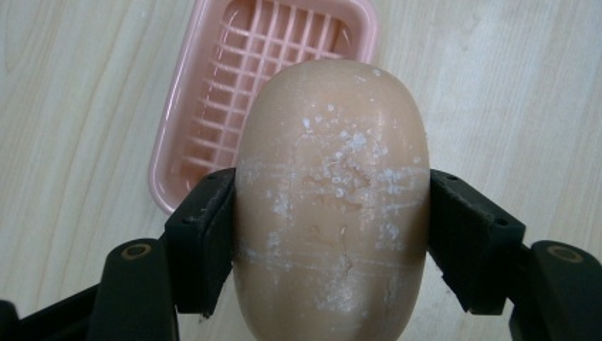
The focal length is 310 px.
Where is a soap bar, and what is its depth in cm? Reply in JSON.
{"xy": [331, 206], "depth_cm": 7.4}
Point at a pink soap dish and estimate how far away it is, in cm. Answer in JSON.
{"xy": [252, 37], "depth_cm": 16.1}
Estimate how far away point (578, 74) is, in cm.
16.6
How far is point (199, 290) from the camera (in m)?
0.068
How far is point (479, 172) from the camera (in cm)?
16.7
